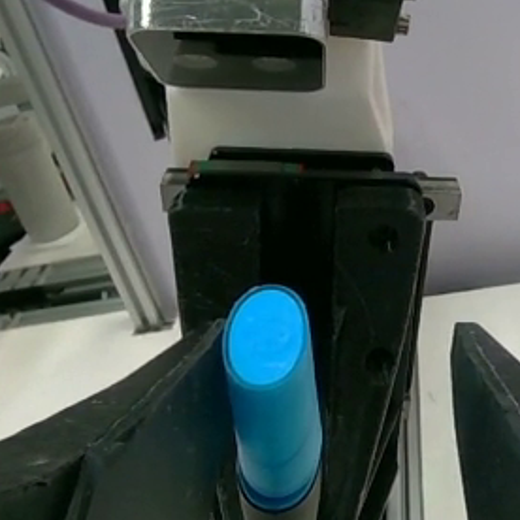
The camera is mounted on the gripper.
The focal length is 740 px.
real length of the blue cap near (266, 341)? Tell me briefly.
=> 1.7 inches, roughly.
